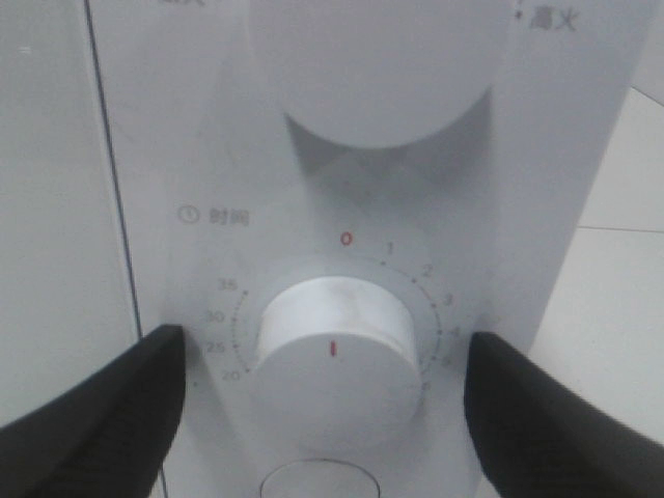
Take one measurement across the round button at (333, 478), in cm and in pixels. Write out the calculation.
True span ≈ 3.1 cm
Endpoints: (266, 478), (374, 478)
Apparent span = 374 - 266 = 108 px
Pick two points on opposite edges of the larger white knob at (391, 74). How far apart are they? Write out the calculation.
True span ≈ 3.3 cm
Endpoints: (266, 74), (493, 74)
Apparent span = 493 - 266 = 227 px
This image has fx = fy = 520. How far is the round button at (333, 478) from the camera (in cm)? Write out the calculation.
Distance = focal length · true span / apparent span = 520 · 3.1 / 108 = 14.9 cm
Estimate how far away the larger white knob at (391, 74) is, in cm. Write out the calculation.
Distance = focal length · true span / apparent span = 520 · 3.3 / 227 = 7.6 cm
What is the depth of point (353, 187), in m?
0.102
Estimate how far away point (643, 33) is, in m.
0.089
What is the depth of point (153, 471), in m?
0.098
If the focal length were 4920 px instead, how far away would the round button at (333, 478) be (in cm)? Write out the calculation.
Distance = focal length · true span / apparent span = 4920 · 3.1 / 108 = 141.2 cm
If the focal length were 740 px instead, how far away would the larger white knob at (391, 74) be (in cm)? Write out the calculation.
Distance = focal length · true span / apparent span = 740 · 3.3 / 227 = 10.8 cm
